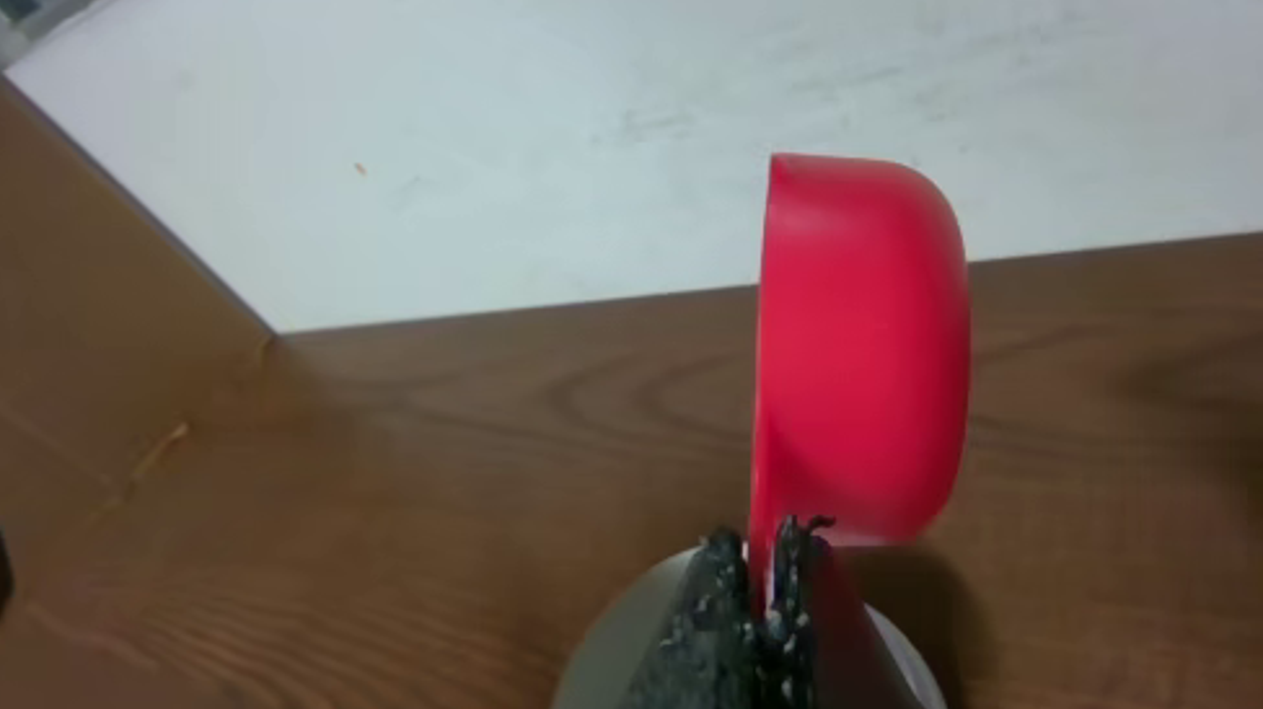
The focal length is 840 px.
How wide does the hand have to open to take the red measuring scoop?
~0.026 m.

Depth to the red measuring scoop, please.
~0.102 m.

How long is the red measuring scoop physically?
~0.051 m.

